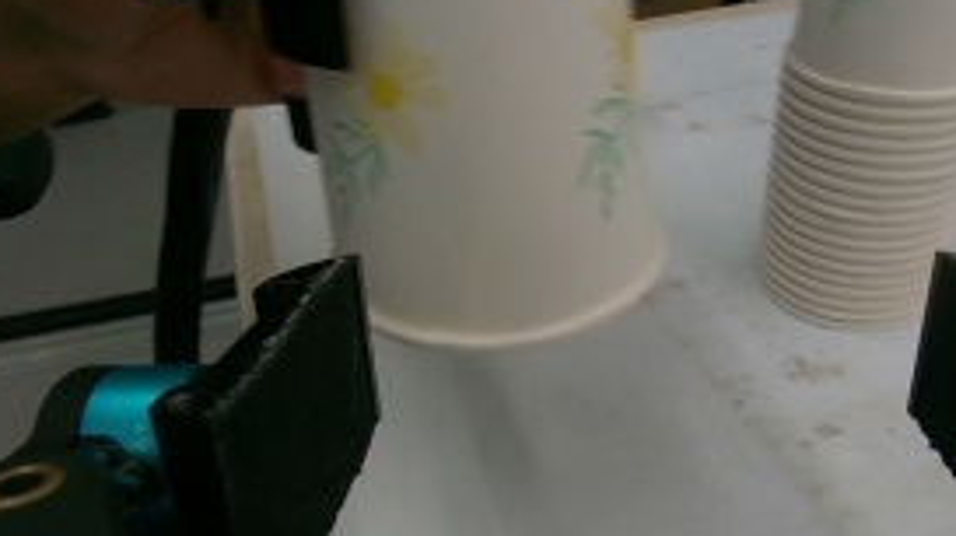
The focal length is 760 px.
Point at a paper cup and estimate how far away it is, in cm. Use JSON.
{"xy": [495, 215], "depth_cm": 12.1}
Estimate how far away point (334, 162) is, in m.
0.126
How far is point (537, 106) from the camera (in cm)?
11.4
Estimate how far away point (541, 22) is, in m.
0.109
